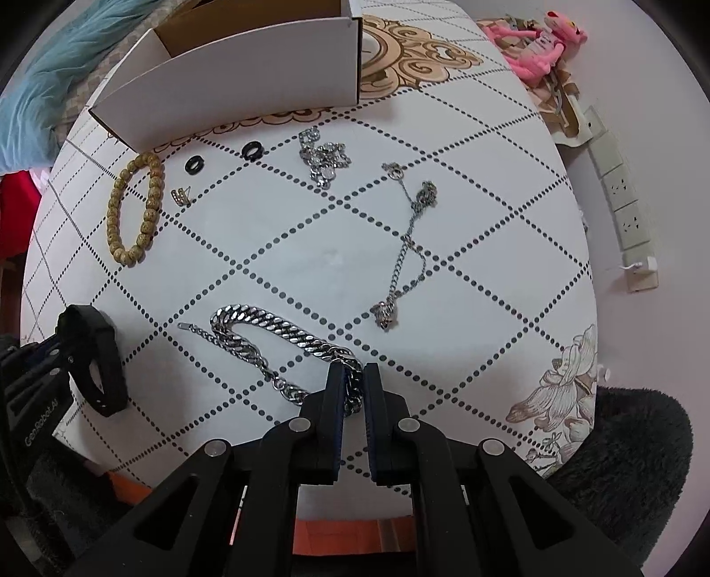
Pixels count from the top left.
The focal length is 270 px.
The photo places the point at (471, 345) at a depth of 0.131 m.
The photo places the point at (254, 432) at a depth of 0.126 m.
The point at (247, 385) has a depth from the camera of 0.129 m.
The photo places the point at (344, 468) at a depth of 0.123 m.
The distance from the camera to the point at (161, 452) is 0.122 m.
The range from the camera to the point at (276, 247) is 0.137 m.
